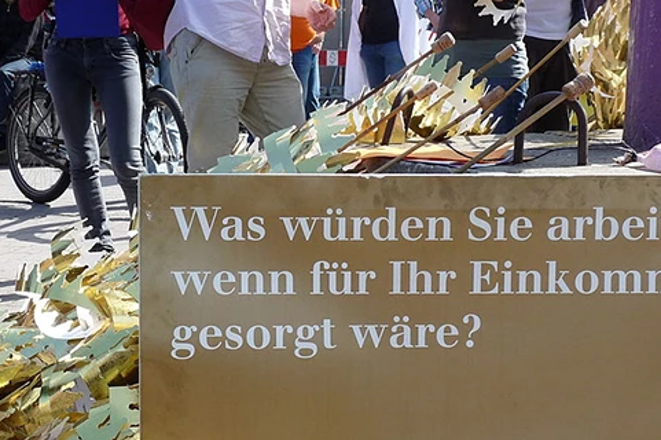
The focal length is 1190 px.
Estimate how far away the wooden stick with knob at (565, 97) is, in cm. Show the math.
Opposite edges: (464, 172), (590, 73)
Real size ≈ 31.0 cm
Size in pixels = √((590 − 464)² + (172 − 73)²) = 160 px
Distance = focal length × real size ÷ size in pixels = 1190 × 31.0 ÷ 160 = 230.6 cm
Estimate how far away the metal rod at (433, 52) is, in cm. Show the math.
Opposite edges: (345, 107), (452, 37)
Real size ≈ 30.2 cm
Size in pixels = √((452 − 345)² + (107 − 37)²) = 128 px
Distance = focal length × real size ÷ size in pixels = 1190 × 30.2 ÷ 128 = 280.8 cm
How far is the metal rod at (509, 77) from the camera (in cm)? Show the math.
Opposite edges: (446, 55), (568, 55)
Real size ≈ 29.4 cm
Size in pixels = 568 − 446 = 122 px
Distance = focal length × real size ÷ size in pixels = 1190 × 29.4 ÷ 122 = 286.8 cm
